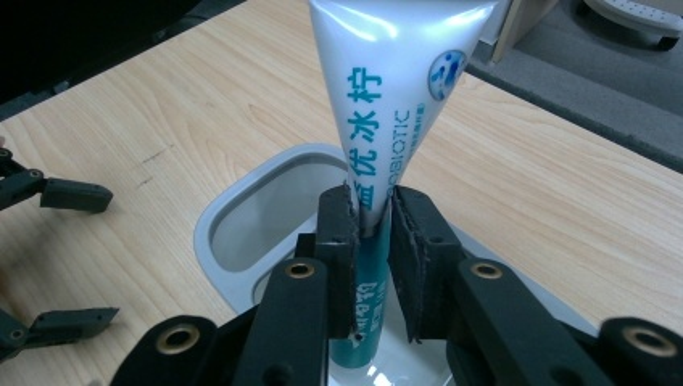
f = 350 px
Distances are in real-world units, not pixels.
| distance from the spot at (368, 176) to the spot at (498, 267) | 1.3 in |
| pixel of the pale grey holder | (234, 200) |
